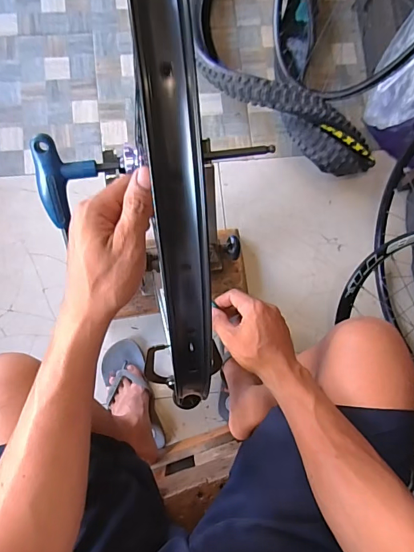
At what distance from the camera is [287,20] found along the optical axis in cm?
120.1

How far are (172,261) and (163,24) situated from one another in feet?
0.42

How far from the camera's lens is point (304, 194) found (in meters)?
1.11

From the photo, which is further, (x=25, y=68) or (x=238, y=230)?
(x=25, y=68)

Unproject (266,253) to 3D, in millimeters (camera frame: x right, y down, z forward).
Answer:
(154, -53, 1053)

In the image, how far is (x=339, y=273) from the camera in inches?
41.17

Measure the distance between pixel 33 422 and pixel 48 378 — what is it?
3.7 cm

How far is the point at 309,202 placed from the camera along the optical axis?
110.6 centimetres

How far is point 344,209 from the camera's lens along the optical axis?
1.10 meters

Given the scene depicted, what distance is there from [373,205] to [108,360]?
2.591 feet

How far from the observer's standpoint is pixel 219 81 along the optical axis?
104.2 cm

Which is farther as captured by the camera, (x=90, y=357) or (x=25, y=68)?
(x=25, y=68)

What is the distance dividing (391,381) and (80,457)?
0.34 m

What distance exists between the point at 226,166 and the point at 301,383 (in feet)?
2.54

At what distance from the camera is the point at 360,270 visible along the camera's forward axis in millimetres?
852

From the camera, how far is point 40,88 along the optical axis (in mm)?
1130

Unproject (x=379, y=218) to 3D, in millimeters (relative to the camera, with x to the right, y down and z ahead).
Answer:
(426, -136, 1021)

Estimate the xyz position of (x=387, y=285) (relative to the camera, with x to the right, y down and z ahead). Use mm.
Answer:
(461, 31, 1035)

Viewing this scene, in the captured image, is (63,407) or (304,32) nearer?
(63,407)

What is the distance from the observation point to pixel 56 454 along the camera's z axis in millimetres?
301

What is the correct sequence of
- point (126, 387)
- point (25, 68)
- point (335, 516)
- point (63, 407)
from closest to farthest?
point (63, 407) → point (335, 516) → point (126, 387) → point (25, 68)

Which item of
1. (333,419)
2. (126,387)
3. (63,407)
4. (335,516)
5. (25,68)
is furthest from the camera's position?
(25,68)

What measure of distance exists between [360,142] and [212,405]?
75.7 centimetres
